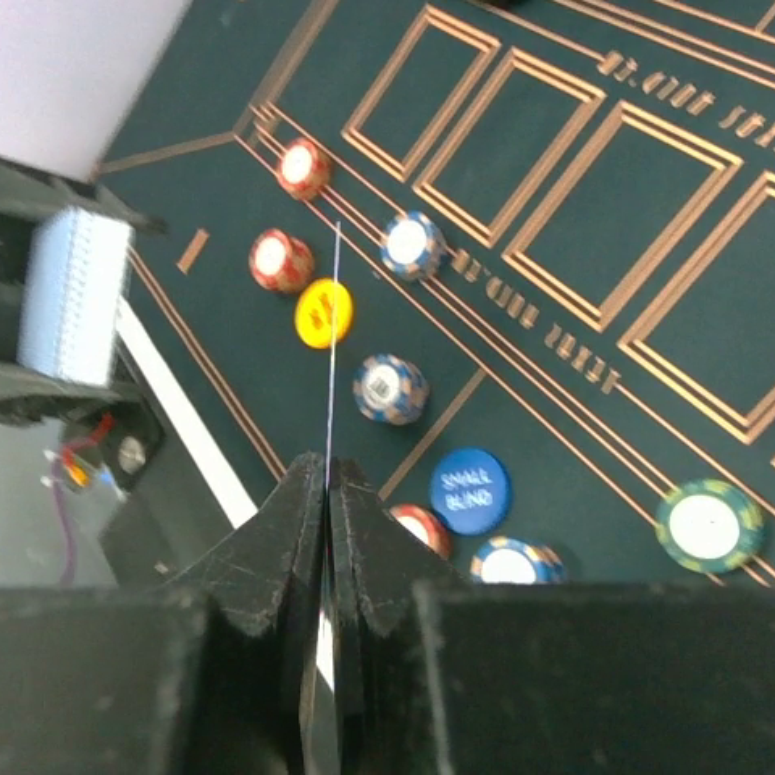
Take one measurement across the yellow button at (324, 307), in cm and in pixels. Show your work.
True span ~ 4.9 cm
Edges: (324, 280), (324, 347)
Span in the image = 347 - 280 = 67 px
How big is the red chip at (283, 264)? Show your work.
True span ~ 5.1 cm
Edges: (252, 249), (311, 278)
Span in the image = sqrt((311 - 252)**2 + (278 - 249)**2) = 66 px
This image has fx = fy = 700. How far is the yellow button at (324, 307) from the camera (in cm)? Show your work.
Depth = focal length * true span / span in the image = 700 * 4.9 / 67 = 51.2 cm
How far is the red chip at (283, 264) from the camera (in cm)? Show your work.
Depth = focal length * true span / span in the image = 700 * 5.1 / 66 = 54.1 cm
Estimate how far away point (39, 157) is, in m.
0.76
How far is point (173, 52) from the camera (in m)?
0.71
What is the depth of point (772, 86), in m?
0.34
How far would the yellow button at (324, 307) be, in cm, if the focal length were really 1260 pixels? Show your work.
Depth = focal length * true span / span in the image = 1260 * 4.9 / 67 = 92.1 cm
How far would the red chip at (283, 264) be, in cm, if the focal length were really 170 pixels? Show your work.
Depth = focal length * true span / span in the image = 170 * 5.1 / 66 = 13.1 cm
